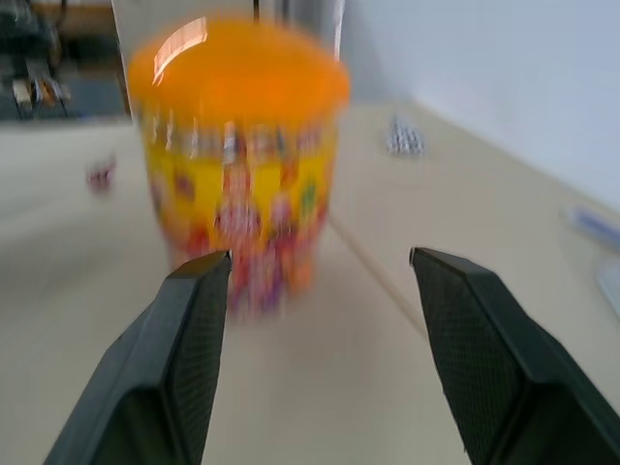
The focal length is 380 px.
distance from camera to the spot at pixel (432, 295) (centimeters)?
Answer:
It's 9 centimeters away.
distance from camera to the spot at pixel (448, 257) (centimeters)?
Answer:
It's 9 centimeters away.
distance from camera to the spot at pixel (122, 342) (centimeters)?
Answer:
It's 6 centimeters away.
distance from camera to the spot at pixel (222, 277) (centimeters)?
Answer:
It's 9 centimeters away.
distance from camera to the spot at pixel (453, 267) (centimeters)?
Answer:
It's 8 centimeters away.
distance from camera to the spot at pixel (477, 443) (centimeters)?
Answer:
It's 7 centimeters away.
